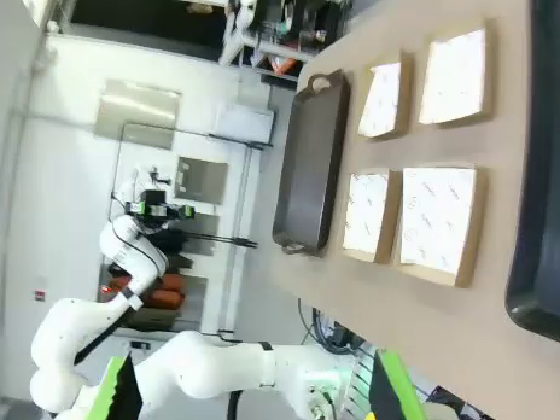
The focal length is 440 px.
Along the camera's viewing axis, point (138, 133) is 416.3 centimetres out.
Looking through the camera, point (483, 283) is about 46.3 centimetres away.
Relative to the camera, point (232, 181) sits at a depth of 448.1 centimetres.
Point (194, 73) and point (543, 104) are 434.2 centimetres apart.
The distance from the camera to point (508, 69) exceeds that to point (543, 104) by 7.3 centimetres.
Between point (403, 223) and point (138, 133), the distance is 398.5 centimetres.
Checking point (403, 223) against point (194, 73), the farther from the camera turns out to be point (194, 73).
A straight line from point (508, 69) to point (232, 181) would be 409.2 centimetres long.
